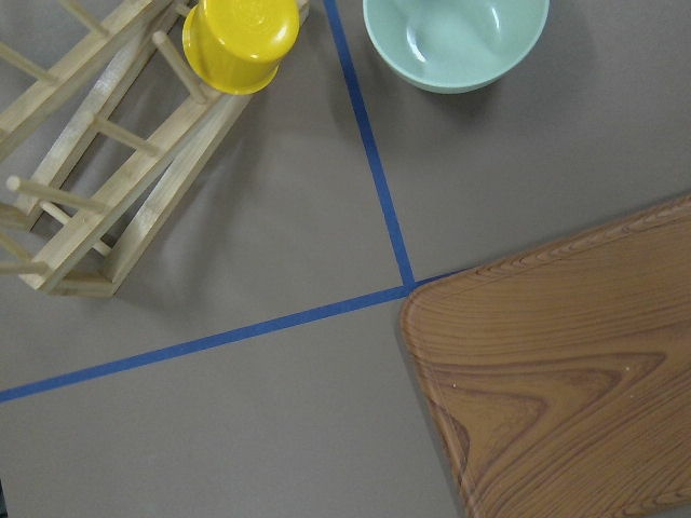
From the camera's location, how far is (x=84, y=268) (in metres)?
0.450

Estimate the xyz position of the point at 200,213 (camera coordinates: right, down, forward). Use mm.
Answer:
(-129, -43, 444)

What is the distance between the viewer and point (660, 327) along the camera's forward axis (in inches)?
14.96

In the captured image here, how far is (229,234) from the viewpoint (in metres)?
0.439

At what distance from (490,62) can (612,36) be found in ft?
0.337

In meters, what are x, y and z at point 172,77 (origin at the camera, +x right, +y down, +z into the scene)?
(-0.158, -0.168, 0.455)

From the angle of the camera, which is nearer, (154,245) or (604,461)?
(604,461)

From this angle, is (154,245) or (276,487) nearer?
(276,487)

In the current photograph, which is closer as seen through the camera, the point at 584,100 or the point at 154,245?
the point at 584,100

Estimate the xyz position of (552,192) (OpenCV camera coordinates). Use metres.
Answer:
(0.167, -0.056, 0.407)

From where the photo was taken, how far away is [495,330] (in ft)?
1.295

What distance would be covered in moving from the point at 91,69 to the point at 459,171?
308 mm

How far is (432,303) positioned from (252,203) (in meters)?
0.177

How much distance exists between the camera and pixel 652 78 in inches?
15.84

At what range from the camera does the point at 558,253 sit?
39.3 centimetres

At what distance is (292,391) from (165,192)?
20.0 centimetres

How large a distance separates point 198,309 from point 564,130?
1.122 feet

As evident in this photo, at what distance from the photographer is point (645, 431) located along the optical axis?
376mm

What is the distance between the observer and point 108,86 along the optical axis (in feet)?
1.446

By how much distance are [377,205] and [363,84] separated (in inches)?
4.18

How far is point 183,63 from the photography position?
0.345 m
